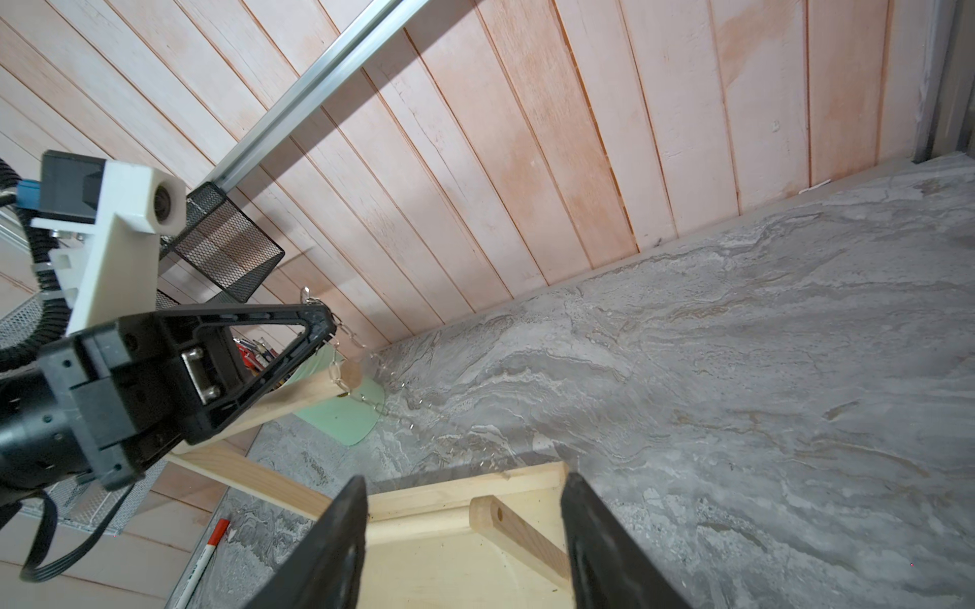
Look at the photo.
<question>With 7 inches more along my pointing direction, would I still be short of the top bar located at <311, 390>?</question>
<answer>no</answer>
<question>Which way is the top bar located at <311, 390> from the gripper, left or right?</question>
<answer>left</answer>
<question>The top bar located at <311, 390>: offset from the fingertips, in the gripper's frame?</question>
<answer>4.1 inches left, then 2.3 inches down, then 4.3 inches forward</answer>
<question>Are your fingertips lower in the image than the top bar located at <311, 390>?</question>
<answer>yes</answer>
